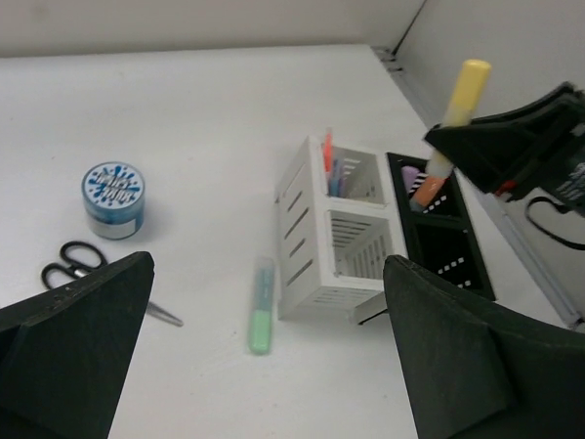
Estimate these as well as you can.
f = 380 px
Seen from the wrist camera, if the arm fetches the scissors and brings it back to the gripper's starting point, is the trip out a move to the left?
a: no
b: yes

b

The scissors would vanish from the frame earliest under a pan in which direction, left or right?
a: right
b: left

a

